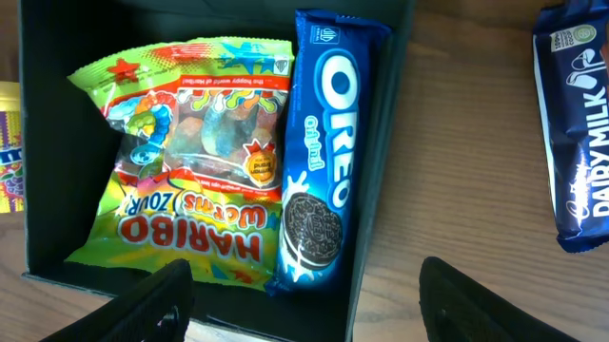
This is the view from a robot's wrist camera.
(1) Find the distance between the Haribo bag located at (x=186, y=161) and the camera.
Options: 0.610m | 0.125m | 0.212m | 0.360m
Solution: 0.212m
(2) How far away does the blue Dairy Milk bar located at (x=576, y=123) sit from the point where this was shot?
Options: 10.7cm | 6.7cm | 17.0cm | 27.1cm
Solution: 17.0cm
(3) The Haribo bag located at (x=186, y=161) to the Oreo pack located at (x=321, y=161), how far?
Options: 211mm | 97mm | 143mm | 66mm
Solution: 97mm
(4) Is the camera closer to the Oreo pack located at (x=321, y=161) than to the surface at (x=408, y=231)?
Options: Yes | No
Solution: Yes
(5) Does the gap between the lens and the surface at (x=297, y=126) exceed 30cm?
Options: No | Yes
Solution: No
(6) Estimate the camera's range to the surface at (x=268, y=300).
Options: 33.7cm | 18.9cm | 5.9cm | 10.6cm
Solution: 18.9cm
